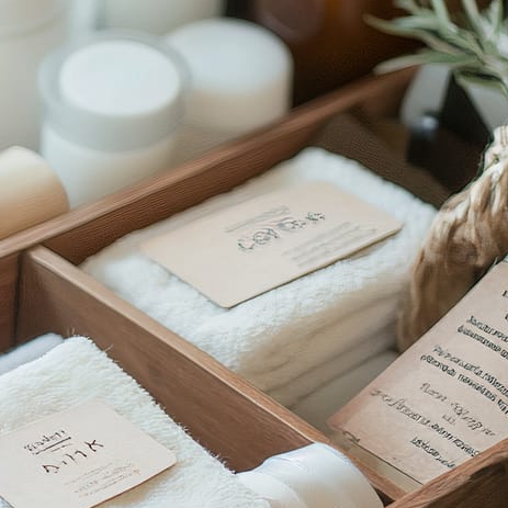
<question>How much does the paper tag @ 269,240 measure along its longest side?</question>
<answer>I'd say 9.1 cm.</answer>
